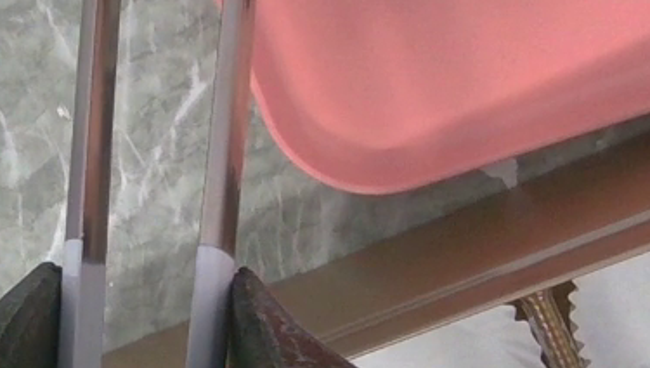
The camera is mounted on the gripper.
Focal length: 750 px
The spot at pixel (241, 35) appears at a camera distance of 13.7 centimeters.
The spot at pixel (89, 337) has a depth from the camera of 12.8 centimeters.
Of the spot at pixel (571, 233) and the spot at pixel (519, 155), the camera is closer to the spot at pixel (571, 233).
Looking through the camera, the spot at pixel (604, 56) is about 22.6 centimeters away.
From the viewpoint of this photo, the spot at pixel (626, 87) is 22.7 centimeters away.
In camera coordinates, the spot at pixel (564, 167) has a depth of 23.7 centimeters.
